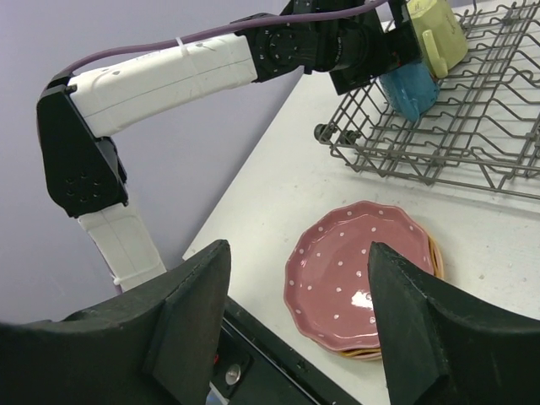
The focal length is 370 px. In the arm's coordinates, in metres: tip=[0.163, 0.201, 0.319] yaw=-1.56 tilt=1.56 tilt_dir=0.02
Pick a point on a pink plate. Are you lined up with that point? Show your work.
Pink plate: at (326, 293)
Going straight down, the gripper lands at: (500, 388)
Gap right in the picture ≈ -0.161 m
Gap up in the picture ≈ 0.127 m
Picture right, in the arm's axes = (cos(yaw), sin(yaw)) = (cos(-1.56), sin(-1.56)) = (0.011, -1.000)
Picture up, in the arm's axes = (-sin(yaw), cos(yaw)) = (1.000, 0.011)
Move = gap right × picture right + gap up × picture up = -0.161 × (0.011, -1.000) + 0.127 × (1.000, 0.011) = (0.125, 0.162) m
Goal = tip + move = (0.163, 0.201) + (0.125, 0.162) = (0.288, 0.363) m
Length of the move = √(0.125² + 0.162²) = 0.205 m
Lined up (within 0.02 m)? 0.205 ≥ 0.02, so no
